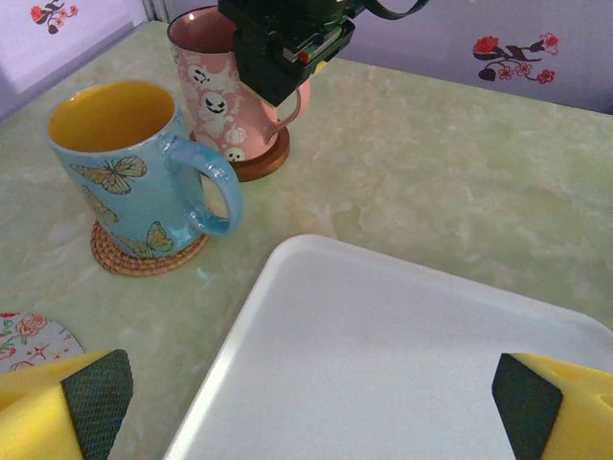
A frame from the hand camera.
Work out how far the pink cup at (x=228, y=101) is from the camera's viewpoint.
approx. 31.8 cm

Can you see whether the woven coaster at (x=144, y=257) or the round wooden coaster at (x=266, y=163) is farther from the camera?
the round wooden coaster

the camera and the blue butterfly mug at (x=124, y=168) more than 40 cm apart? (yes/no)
no

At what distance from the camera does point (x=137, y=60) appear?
approx. 52.5 cm

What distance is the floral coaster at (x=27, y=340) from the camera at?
approx. 27.2 cm

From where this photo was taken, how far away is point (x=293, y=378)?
approx. 25.8 cm

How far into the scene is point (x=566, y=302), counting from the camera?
approx. 29.8 cm

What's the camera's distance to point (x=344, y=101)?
approx. 46.8 cm

